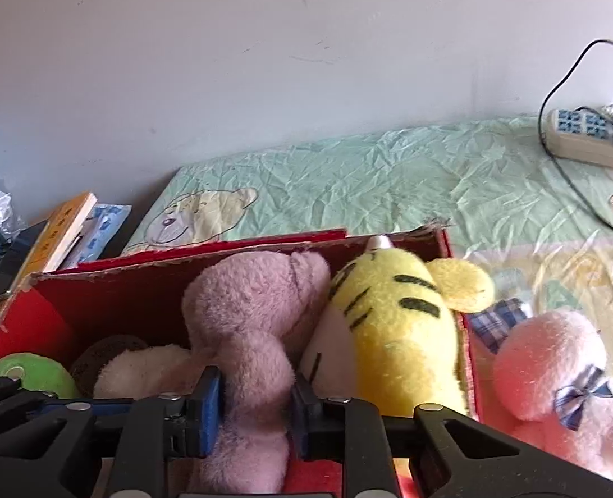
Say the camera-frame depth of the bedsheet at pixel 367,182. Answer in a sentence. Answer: Looking through the camera, the bedsheet at pixel 367,182 is about 50.4 cm away.
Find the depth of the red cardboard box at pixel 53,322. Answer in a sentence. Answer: The z-distance from the camera to the red cardboard box at pixel 53,322 is 28.5 cm.
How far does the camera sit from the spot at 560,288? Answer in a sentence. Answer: Measured from the camera, the spot at 560,288 is 31.4 cm away.
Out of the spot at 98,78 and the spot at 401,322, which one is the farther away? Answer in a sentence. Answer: From the camera's viewpoint, the farther of the spot at 98,78 and the spot at 401,322 is the spot at 98,78.
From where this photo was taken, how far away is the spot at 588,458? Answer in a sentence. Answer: The spot at 588,458 appears at a camera distance of 17.6 cm.
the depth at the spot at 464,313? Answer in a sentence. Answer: The spot at 464,313 has a depth from the camera of 16.2 cm.
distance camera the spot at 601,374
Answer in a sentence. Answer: From the lens, the spot at 601,374 is about 19.3 cm away.
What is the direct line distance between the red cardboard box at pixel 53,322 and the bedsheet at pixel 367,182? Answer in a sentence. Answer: Going straight from the red cardboard box at pixel 53,322 to the bedsheet at pixel 367,182 covers 37.7 cm.
